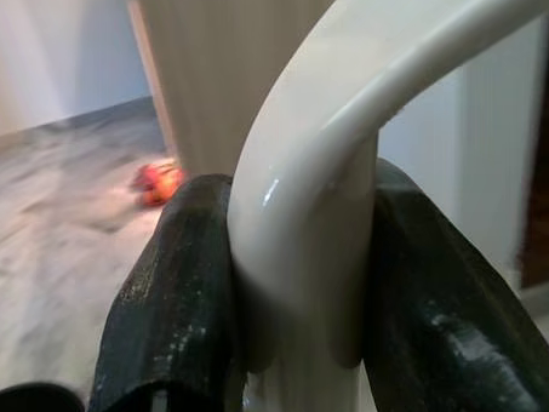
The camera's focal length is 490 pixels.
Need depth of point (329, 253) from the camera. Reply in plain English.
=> The depth is 6.3 cm.
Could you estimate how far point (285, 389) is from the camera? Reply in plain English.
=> It's 7.8 cm away.
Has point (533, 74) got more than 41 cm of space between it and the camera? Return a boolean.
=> true
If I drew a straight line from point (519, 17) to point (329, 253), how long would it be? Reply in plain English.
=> 5.2 cm
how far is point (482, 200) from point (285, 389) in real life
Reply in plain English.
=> It comes to 91.8 cm.
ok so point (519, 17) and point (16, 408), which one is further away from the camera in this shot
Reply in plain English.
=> Looks like point (16, 408).
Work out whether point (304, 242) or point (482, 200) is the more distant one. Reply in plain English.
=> My answer is point (482, 200).
